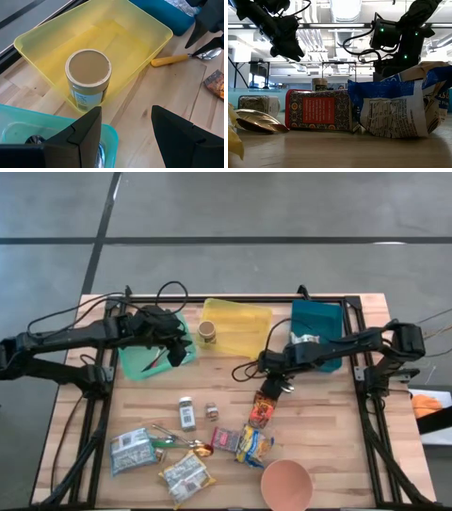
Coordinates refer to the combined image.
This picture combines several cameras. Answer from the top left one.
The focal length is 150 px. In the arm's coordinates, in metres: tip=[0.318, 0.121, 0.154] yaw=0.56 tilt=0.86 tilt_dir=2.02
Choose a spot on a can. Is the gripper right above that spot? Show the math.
Can: at (87, 75)
Where the gripper would land: (110, 138)
Error right in the image ≈ -0.035 m
Error up in the image ≈ 0.065 m
Image right, in the arm's axes = (cos(yaw), sin(yaw)) = (cos(0.56), sin(0.56)) = (0.847, 0.531)
Image up, in the arm's axes = (-sin(yaw), cos(yaw)) = (-0.531, 0.847)
Move = error right × image right + error up × image up = -0.035 × (0.847, 0.531) + 0.065 × (-0.531, 0.847) = (-0.064, 0.036) m
New position = tip + move = (0.318, 0.121) + (-0.064, 0.036) = (0.254, 0.157) m
Length of the move = √((-0.064)² + 0.036²) = 0.073 m
Lined up (within 0.02 m)? 0.073 ≥ 0.02, so no
